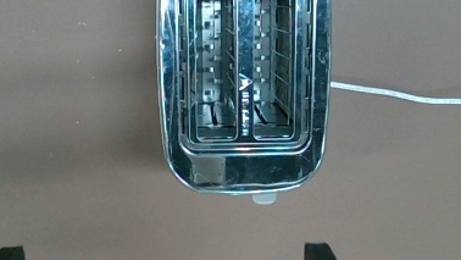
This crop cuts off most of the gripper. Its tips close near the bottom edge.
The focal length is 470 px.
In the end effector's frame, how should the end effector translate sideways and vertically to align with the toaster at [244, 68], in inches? right by 2.2 / up by 1.6
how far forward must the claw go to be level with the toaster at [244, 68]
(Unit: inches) 10.4
